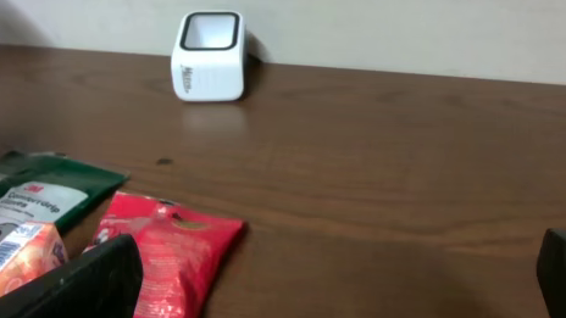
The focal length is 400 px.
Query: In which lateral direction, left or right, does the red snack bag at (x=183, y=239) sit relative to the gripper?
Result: left
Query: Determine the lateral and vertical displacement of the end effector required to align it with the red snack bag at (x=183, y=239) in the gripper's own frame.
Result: left by 103 mm / down by 113 mm
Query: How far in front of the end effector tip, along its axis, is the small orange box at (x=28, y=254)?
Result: 110 mm
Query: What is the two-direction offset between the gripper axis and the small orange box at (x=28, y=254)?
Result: left by 185 mm / down by 99 mm
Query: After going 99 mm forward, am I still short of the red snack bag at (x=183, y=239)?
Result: yes
